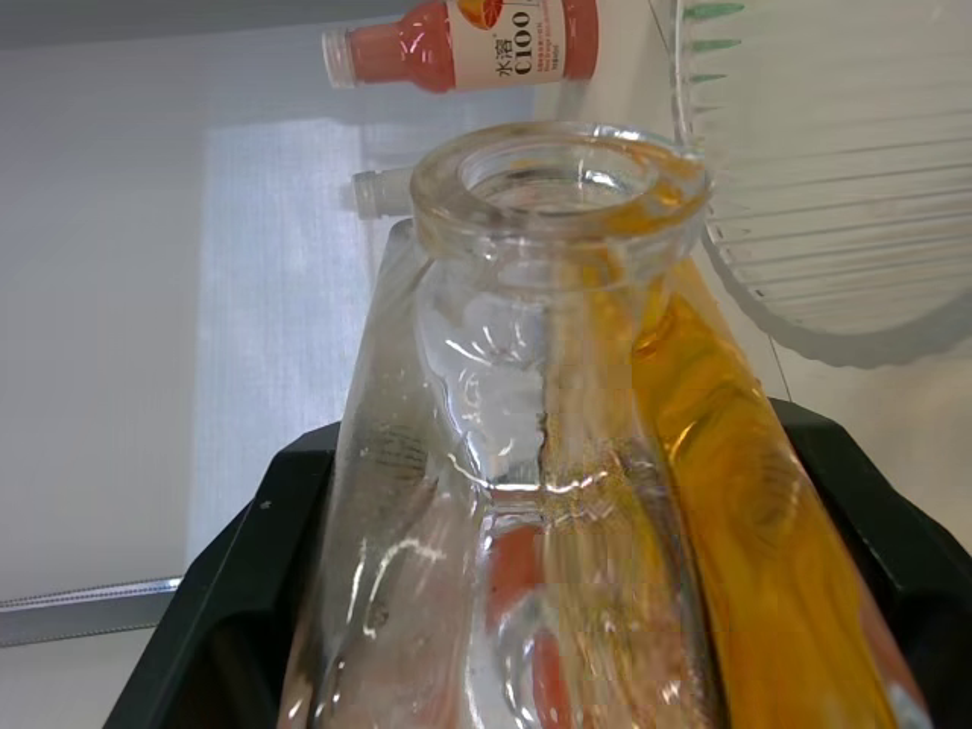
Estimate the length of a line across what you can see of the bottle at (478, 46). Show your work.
True span ≈ 20.0 cm
Edges: (324, 46), (597, 46)
Apparent span = 597 − 324 = 273 px
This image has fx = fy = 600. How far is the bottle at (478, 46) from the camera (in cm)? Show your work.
Depth = focal length × true span / apparent span = 600 × 20.0 / 273 = 44.0 cm
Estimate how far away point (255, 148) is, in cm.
70.1
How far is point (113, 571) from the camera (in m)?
0.546
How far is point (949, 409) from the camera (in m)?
0.154
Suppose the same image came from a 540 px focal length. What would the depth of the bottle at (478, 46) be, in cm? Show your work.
Depth = focal length × true span / apparent span = 540 × 20.0 / 273 = 39.6 cm
